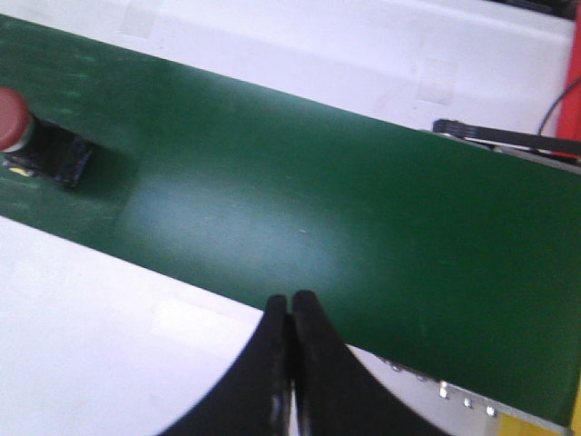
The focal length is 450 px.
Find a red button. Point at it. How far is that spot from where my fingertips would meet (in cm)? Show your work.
Where the fingertips would meet: at (298, 330), depth ≈ 11.7 cm
Red button: at (19, 111), depth ≈ 24.1 cm
Forward = object depth − fingertip depth = 24.1 − 11.7 = 12.4 cm
Right of the fingertips ≈ -14.6 cm
Down from the fingertips ≈ -8.3 cm
Distance = √(forward² + right² + down²) = √(12.4² + (-14.6)² + (-8.3)²) = 20.9 cm
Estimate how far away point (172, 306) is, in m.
0.361
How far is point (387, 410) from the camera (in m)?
0.065
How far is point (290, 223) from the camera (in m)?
0.297
